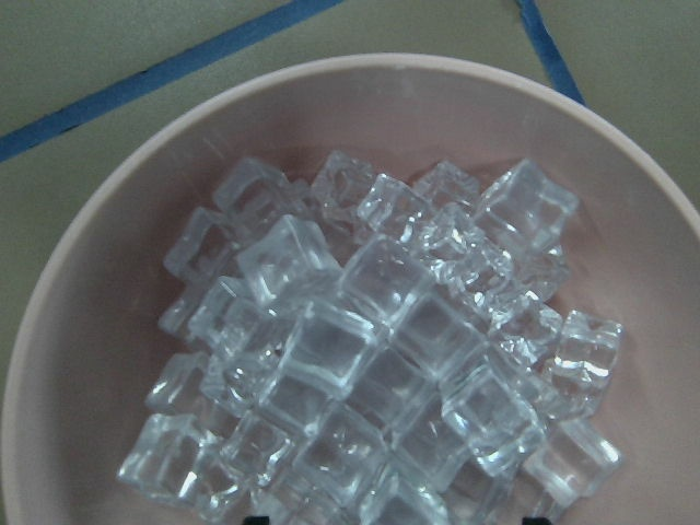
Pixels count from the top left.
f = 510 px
> The ice at pixel (523, 212) — how wide is it in reality?
[A] 2.9 cm
[B] 4.7 cm
[A]
> what's the real distance the ice at pixel (523, 212) to the bowl at pixel (91, 354)
[A] 8.4 cm
[B] 4.9 cm
[C] 14.5 cm
[C]
